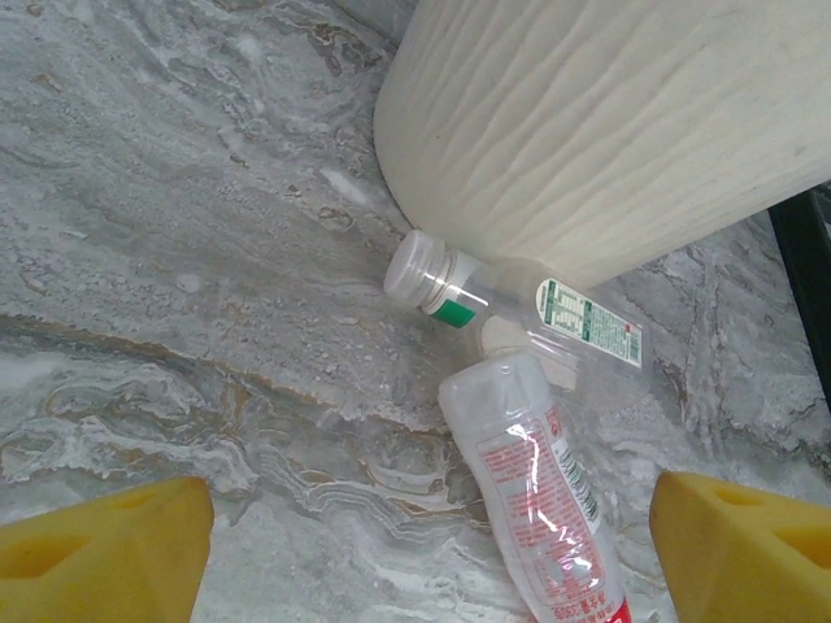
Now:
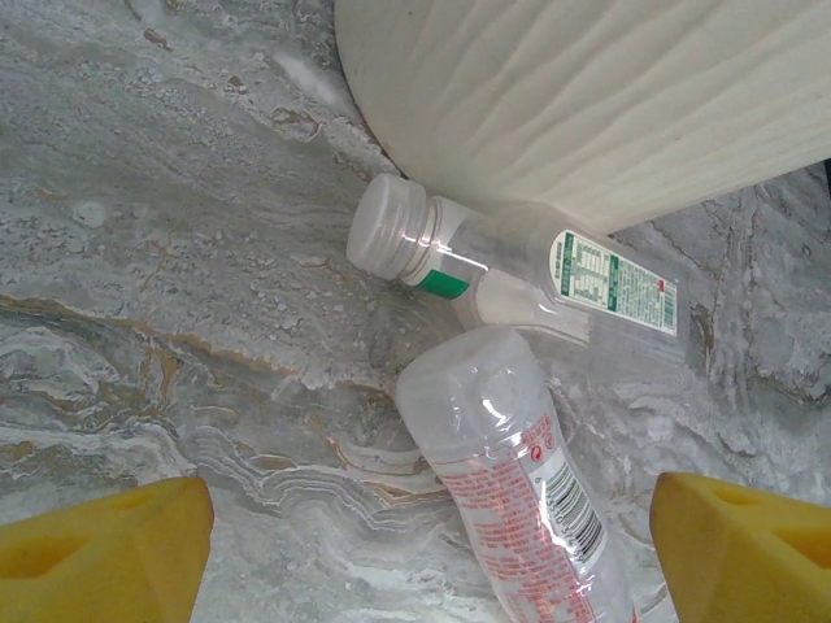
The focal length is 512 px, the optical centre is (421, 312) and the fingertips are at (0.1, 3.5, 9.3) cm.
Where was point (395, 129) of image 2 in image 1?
[426, 215]
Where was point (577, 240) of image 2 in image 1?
[558, 287]
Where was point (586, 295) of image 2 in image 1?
[565, 326]
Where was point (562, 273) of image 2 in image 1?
[546, 308]
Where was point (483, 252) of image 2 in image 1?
[486, 290]
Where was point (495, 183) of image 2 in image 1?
[502, 250]
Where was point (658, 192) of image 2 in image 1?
[625, 250]
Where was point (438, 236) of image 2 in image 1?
[451, 277]
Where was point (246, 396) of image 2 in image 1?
[297, 423]
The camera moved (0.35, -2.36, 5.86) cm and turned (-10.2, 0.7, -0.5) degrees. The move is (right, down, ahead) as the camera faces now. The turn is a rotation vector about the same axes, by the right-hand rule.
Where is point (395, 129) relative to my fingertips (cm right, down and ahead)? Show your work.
Match in image 1: (426, 215)
Lens distortion: too large to triangulate
Depth by eye ≈ 23.7 cm
Right of the camera = (x − centre x) × depth / focal length = (395 − 421) × 23.7 / 512 = -1.2 cm
Down from the camera = (y − centre y) × depth / focal length = (129 − 312) × 23.7 / 512 = -8.5 cm
From the fingertips = (right, down, depth) − fingertips = (-1.2, -8.5, 23.7) − (0.1, 3.5, 9.3) = (-1.3, -12.0, 14.4) cm
Would closing now pinch that exact spot? no
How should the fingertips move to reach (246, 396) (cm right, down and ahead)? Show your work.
Match in image 1: (297, 423)
Lens distortion: small
Without the rotation = (297, 423) rotated by (10.2, -0.7, 0.5) degrees = (293, 329)
Disparity in y = 329 − 396 = -67 px
Pixels from centre = 329 − 312 = 17 px
Depth = (focal length × move down − pixels from centre × move ahead) / disparity = (512 × (-2.36) − 17 × 5.86) / (-67) = (-1208.32 − 99.62) / (-67) = -1307.94 / (-67) = 19.5 cm
Right of the camera = (x − centre x) × depth / focal length = (246 − 421) × 19.5 / 512 = -6.7 cm
Down from the camera = (y − centre y) × depth / focal length = (396 − 312) × 19.5 / 512 = 3.2 cm
From the fingertips = (right, down, depth) − fingertips = (-6.7, 3.2, 19.5) − (0.1, 3.5, 9.3) = (-6.8, -0.3, 10.2) cm
Would closing now pinch that exact spot? no
